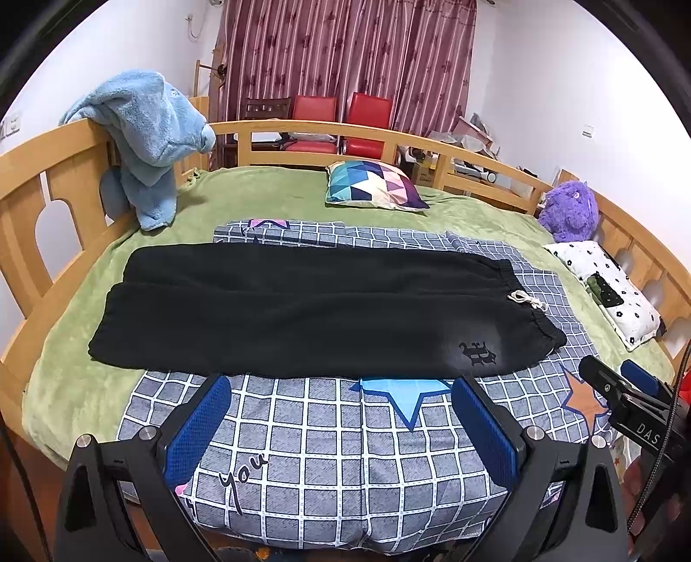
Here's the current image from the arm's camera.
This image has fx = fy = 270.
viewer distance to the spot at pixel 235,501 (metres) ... 0.217
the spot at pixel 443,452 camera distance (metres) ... 0.289
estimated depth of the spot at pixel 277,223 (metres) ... 0.673
